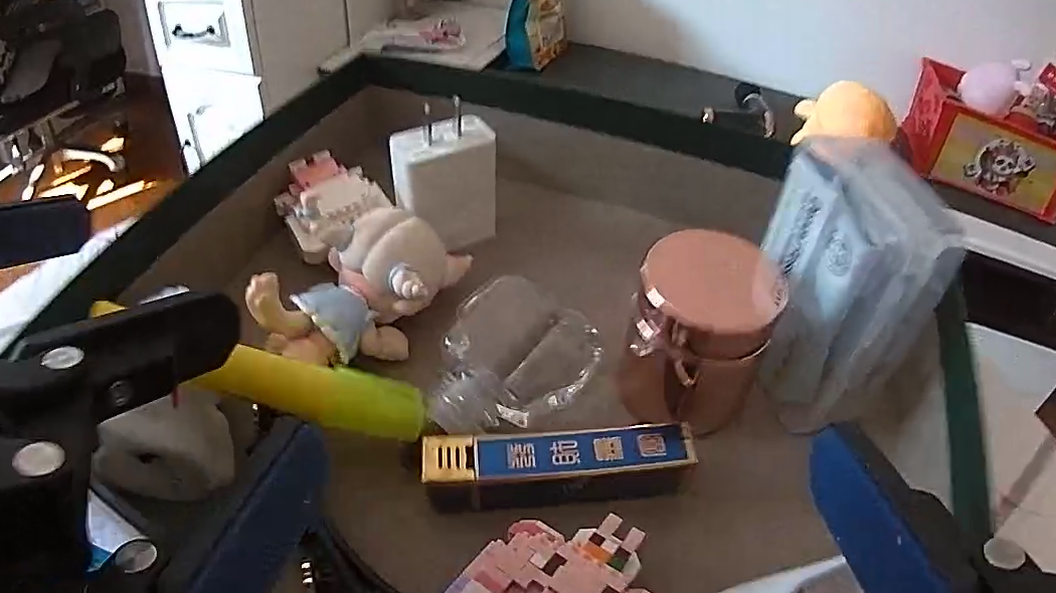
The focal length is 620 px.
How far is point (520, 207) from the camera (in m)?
0.29
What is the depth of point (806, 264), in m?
0.18
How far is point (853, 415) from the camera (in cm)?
19.7
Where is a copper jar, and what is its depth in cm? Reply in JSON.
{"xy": [712, 295], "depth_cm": 17.7}
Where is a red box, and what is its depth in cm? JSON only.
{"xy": [1003, 160], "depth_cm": 89.4}
